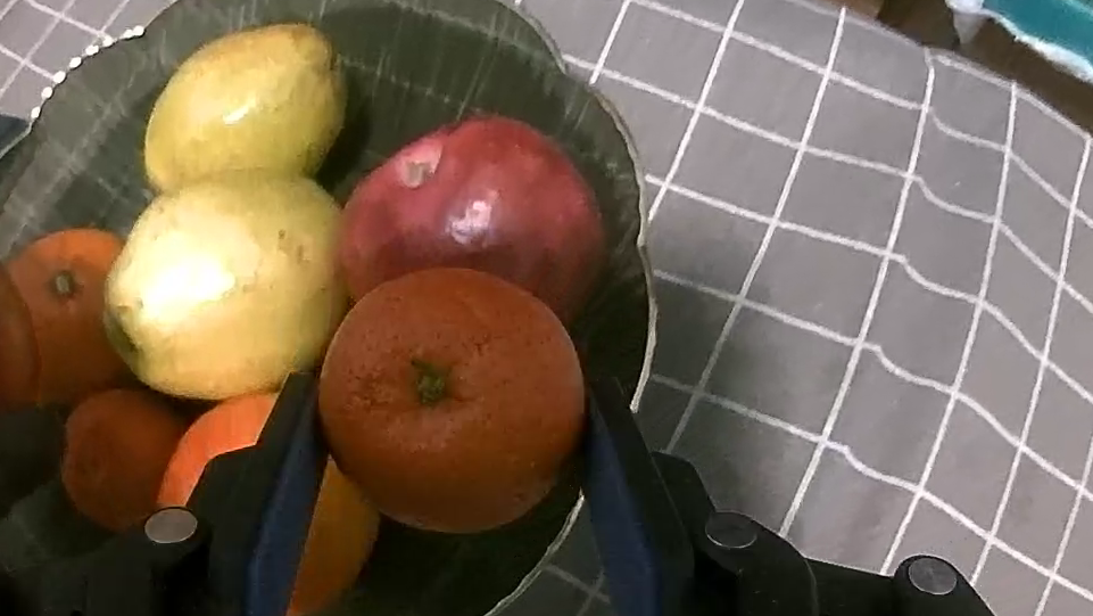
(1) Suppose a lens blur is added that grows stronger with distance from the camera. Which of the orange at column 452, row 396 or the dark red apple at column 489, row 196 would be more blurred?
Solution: The dark red apple
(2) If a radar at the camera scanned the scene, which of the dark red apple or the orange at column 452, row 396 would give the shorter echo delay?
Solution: The orange
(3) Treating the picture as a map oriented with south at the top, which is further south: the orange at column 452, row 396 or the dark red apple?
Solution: The dark red apple
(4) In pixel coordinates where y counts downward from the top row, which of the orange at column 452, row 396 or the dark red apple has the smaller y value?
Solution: The dark red apple
